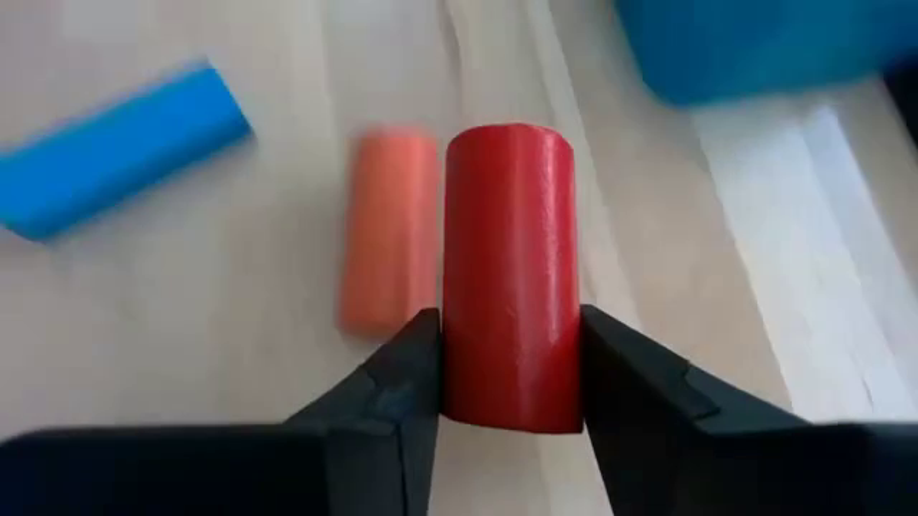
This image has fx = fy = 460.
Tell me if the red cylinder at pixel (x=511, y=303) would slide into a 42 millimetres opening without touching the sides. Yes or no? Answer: Yes
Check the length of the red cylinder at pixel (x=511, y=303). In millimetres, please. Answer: 61
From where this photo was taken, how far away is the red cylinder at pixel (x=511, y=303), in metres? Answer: 0.09
